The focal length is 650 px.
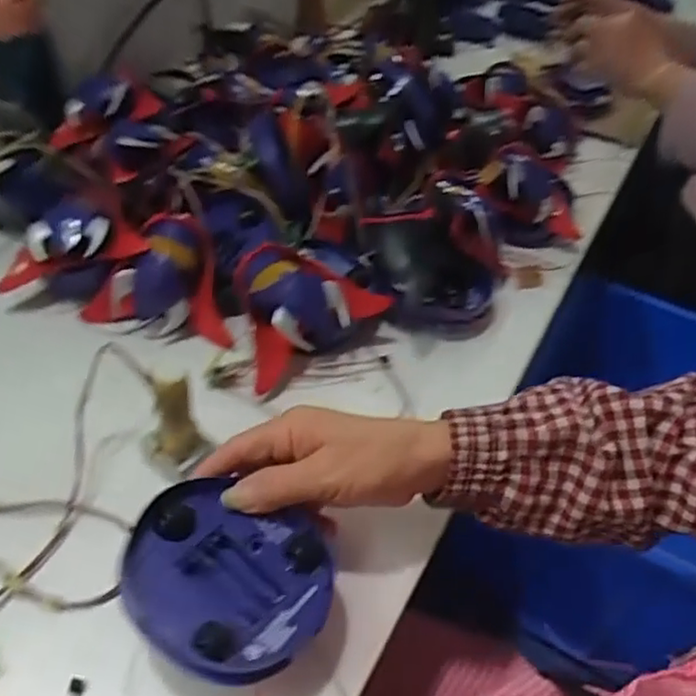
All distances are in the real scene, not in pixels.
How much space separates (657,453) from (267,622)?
0.233 metres

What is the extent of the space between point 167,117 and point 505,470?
45.7 centimetres

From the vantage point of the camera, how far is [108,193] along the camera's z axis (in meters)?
0.537

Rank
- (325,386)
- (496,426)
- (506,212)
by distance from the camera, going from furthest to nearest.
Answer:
(506,212) → (325,386) → (496,426)

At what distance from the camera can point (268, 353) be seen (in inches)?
19.47

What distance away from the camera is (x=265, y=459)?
1.210 ft

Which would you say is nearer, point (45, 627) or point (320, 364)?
point (45, 627)

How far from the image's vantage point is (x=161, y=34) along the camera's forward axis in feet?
2.421

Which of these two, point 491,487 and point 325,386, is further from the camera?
point 325,386

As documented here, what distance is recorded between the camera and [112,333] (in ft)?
1.702

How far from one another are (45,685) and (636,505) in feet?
1.100

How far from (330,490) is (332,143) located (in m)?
0.345

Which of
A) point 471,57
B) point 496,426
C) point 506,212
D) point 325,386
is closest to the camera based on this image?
point 496,426

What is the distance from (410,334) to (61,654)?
1.165ft

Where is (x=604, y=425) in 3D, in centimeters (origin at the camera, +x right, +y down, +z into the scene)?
(14.4, 4.5, 37.5)

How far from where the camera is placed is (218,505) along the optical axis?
363 mm

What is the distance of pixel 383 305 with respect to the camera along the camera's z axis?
0.528 meters

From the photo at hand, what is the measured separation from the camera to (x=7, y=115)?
59.5 centimetres

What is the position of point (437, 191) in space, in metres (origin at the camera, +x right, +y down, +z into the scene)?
(0.078, -0.138, 0.599)

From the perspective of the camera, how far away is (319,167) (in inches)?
22.91

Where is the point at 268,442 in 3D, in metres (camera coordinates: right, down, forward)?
(-0.045, 0.054, 0.364)

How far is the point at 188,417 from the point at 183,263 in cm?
17.2

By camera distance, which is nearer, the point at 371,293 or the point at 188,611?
the point at 188,611
